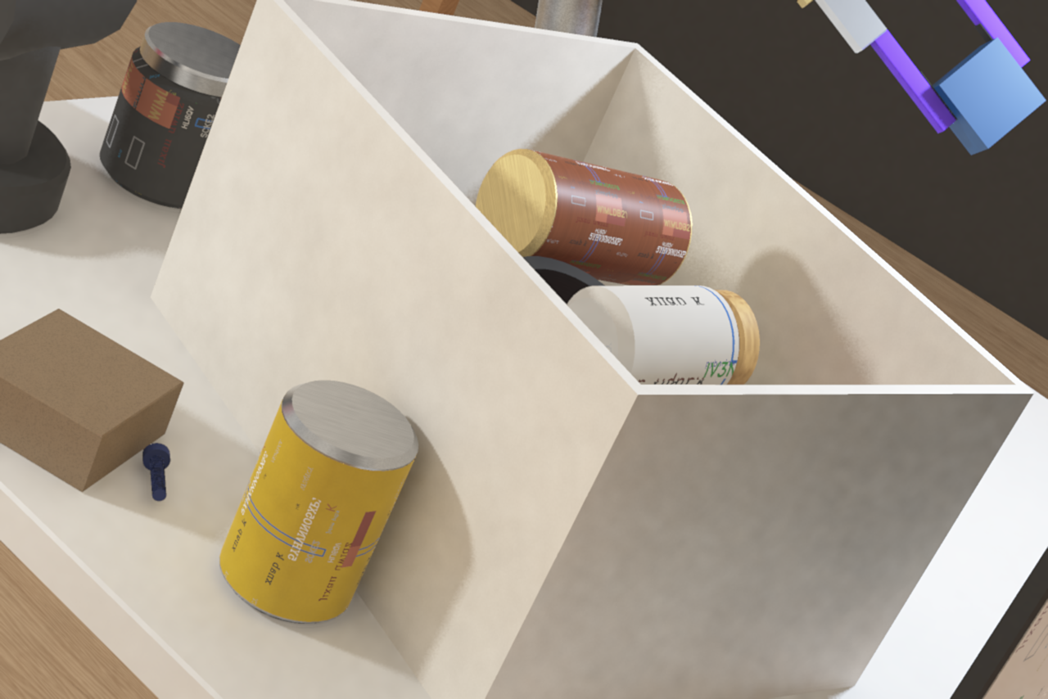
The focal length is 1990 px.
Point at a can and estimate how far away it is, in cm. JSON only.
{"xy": [317, 501], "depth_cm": 99.4}
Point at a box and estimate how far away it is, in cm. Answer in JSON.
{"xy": [79, 399], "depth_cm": 106.2}
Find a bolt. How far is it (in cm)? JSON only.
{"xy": [156, 467], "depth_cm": 108.5}
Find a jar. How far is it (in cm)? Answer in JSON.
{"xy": [673, 332], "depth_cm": 101.6}
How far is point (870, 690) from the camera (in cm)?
120.2
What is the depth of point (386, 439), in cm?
100.9
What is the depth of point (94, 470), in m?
1.06
